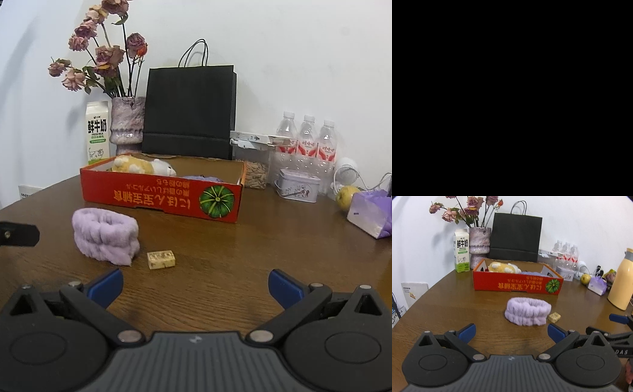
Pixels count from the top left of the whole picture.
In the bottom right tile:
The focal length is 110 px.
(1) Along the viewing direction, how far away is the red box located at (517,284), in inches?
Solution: Around 15.0 in.
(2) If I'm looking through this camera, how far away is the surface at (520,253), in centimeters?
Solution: I'd estimate 55.5 cm.
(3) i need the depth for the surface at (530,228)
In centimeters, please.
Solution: 49.0 cm, roughly.
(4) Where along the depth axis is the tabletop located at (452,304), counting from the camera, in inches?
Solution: Somewhere near 11.8 in.
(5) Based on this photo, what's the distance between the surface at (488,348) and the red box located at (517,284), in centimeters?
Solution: About 24.3 cm, straight-line.
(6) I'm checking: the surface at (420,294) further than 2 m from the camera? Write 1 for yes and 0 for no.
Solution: 0
